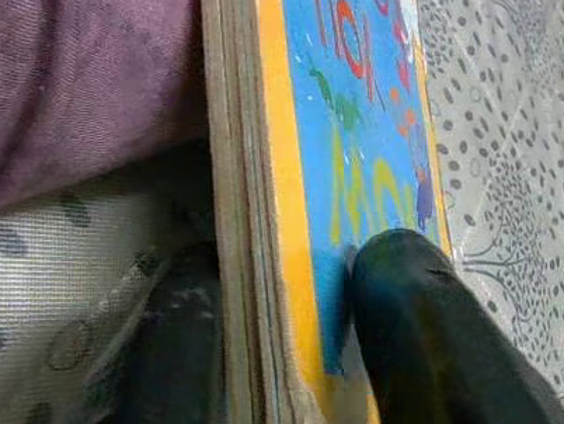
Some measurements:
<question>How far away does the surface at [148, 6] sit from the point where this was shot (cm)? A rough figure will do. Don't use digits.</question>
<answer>Eight centimetres.</answer>
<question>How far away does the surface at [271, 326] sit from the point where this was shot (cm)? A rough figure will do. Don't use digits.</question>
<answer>Eight centimetres.</answer>
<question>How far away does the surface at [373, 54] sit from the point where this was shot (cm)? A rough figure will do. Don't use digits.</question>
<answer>Sixteen centimetres.</answer>
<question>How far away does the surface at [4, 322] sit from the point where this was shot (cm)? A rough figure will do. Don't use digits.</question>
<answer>Nine centimetres.</answer>
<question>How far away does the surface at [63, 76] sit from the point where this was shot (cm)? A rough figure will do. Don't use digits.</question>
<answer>Seven centimetres.</answer>
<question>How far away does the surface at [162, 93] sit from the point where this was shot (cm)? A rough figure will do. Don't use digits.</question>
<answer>Nine centimetres.</answer>
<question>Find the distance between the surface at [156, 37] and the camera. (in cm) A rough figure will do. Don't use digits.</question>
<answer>Nine centimetres.</answer>
